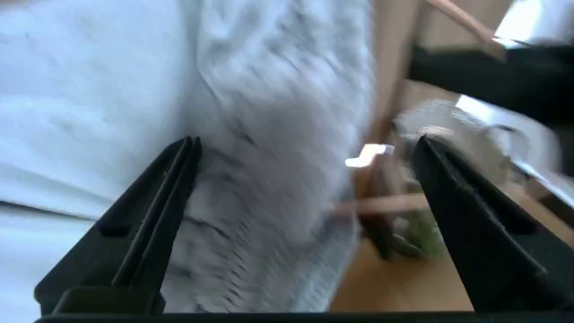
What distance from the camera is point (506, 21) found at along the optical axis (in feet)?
3.25
